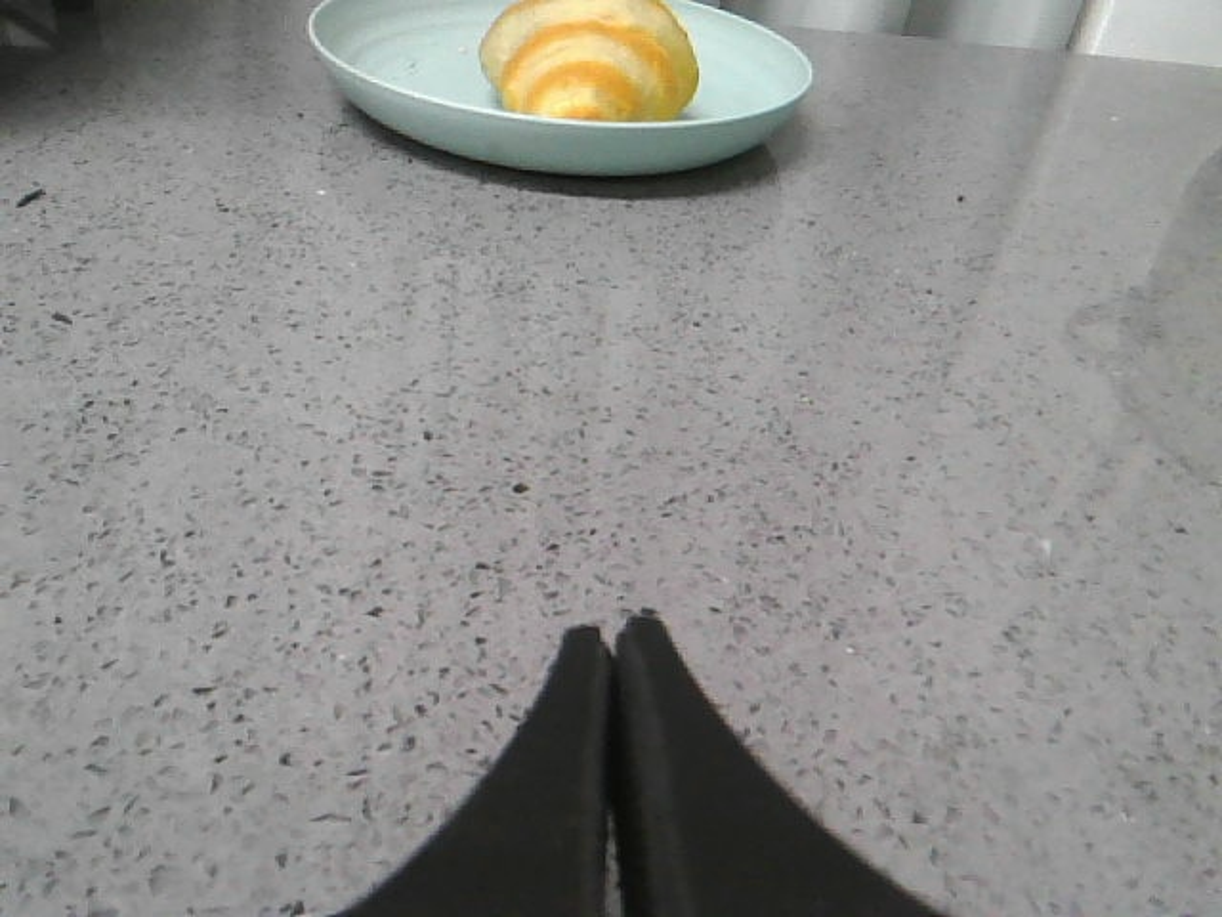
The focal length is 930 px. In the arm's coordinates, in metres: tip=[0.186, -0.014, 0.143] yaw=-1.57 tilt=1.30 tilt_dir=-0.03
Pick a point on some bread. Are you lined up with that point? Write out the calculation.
Bread: at (589, 58)
Going straight down, the gripper lands at: (601, 870)
Offset right in the picture ≈ -0.004 m
Offset up in the picture ≈ 0.273 m
Picture right, in the arm's axes = (cos(yaw), sin(yaw)) = (cos(-1.57), sin(-1.57)) = (0.001, -1.000)
Picture up, in the arm's axes = (-sin(yaw), cos(yaw)) = (1.000, 0.001)
Move = offset right × picture right + offset up × picture up = -0.004 × (0.001, -1.000) + 0.273 × (1.000, 0.001) = (0.273, 0.004) m
New position = tip + move = (0.186, -0.014) + (0.273, 0.004) = (0.459, -0.010) m
Length of the move = √(0.273² + 0.004²) = 0.273 m
Lined up (within 0.02 m)? 0.273 ≥ 0.02, so no
